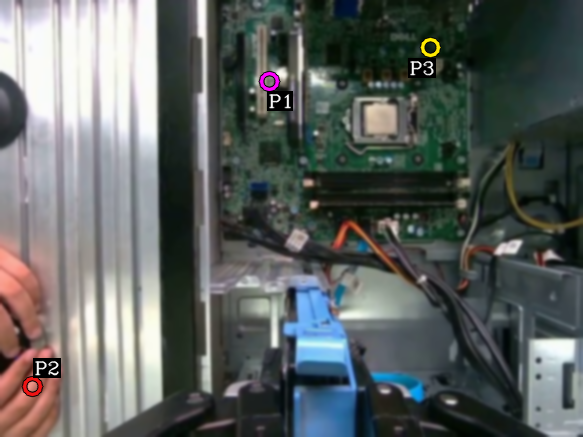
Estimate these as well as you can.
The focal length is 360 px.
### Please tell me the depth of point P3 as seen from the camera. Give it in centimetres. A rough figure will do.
35 cm

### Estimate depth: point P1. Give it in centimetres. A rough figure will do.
35 cm

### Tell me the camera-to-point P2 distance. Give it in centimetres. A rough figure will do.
35 cm

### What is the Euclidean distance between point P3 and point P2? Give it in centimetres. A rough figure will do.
52 cm

